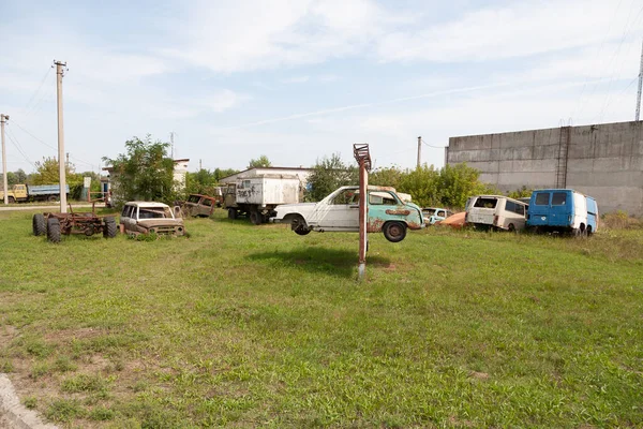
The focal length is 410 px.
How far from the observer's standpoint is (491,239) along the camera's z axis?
1582cm

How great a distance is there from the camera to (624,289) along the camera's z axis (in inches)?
331

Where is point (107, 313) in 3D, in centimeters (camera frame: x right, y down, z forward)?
(-330, 153, 636)

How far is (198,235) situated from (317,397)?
1328 cm

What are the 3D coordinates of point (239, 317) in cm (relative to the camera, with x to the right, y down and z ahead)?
(-127, 161, 641)

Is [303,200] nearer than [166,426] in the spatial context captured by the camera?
No

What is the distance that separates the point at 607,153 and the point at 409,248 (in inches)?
910

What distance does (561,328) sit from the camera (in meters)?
6.05

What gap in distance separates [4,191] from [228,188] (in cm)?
2821

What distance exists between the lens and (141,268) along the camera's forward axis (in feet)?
32.8

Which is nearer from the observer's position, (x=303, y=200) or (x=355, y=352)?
(x=355, y=352)

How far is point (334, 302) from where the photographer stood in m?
7.38

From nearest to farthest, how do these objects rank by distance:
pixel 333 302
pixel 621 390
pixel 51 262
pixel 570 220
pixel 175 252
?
pixel 621 390 → pixel 333 302 → pixel 51 262 → pixel 175 252 → pixel 570 220

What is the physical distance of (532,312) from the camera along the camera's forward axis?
6.84 meters

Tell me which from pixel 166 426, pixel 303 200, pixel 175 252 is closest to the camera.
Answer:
pixel 166 426

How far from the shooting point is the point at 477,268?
10.4 meters

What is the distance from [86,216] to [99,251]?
3549mm

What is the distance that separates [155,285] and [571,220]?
15.0 m

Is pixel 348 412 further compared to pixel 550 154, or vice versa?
pixel 550 154

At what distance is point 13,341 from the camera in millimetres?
5297

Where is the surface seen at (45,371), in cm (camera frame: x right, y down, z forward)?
(-299, 170, 446)

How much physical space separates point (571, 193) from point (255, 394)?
16078mm

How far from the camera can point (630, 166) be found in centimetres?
2708
